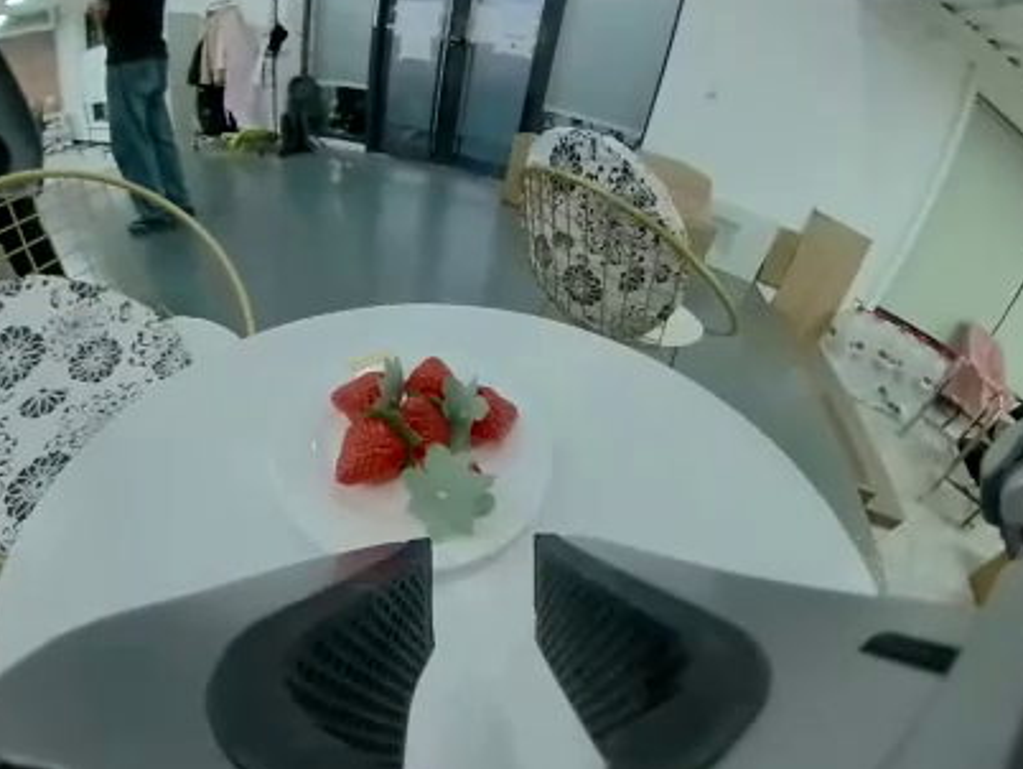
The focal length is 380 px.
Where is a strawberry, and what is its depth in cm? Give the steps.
Position in the image: (372, 449)
Opposite edges: (371, 418), (371, 482)
Size in the image = 482 - 418 = 64 px
True size ≈ 3.0 cm
Distance = focal length × true size / size in the image = 380 × 3.0 / 64 = 17.8 cm
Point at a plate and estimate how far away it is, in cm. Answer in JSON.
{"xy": [337, 518], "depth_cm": 15.8}
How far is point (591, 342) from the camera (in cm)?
30.4
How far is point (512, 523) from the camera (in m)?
0.166
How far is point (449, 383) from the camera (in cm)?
19.7
